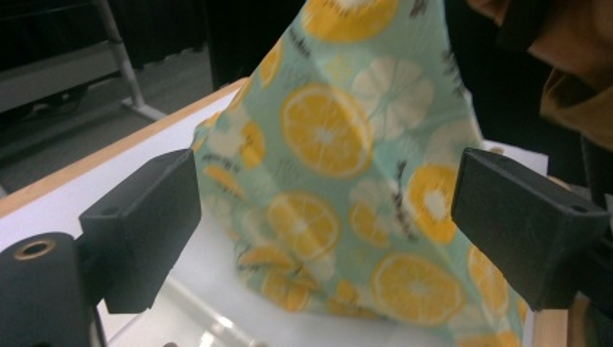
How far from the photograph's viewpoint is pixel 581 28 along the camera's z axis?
0.202 metres

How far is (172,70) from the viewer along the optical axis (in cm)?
219.8

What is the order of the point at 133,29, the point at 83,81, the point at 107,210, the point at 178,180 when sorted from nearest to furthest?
the point at 107,210
the point at 178,180
the point at 83,81
the point at 133,29

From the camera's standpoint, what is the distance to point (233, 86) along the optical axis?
24.40 inches

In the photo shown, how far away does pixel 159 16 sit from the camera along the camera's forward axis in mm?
2136

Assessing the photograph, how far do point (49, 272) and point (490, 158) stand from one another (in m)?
0.105

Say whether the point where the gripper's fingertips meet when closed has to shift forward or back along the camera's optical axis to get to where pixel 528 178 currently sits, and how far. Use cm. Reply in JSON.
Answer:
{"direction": "back", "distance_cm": 3.6}

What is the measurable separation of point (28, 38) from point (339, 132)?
7.140 feet

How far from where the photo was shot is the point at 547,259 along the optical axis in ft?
0.223

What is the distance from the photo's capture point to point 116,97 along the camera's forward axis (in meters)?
1.882

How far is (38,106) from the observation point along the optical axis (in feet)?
5.578

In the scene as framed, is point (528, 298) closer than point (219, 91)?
Yes

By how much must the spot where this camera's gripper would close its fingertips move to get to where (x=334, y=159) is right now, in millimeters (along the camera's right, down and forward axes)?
(6, -14, 67)

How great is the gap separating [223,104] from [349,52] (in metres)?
0.427

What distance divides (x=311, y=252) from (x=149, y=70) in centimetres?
238.7

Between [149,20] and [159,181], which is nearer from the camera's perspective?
[159,181]

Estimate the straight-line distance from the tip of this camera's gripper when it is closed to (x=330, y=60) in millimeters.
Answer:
78

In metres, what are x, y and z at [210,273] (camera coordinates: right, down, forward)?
(-0.091, 0.097, 0.299)

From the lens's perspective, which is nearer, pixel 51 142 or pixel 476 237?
pixel 476 237

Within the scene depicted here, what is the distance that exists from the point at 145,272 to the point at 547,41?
0.905 feet

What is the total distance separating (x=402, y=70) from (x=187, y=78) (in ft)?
7.175

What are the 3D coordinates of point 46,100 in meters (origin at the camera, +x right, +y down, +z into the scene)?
(-1.426, -0.401, 1.715)

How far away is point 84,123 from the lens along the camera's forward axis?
5.464 feet

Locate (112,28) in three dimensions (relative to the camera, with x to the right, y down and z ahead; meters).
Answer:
(-0.912, -0.685, 1.468)

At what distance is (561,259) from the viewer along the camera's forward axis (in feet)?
0.216

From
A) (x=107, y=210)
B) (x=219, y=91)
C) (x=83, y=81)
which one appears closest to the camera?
(x=107, y=210)

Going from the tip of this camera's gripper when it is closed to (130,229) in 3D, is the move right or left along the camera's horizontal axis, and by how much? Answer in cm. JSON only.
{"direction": "left", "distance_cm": 4.6}
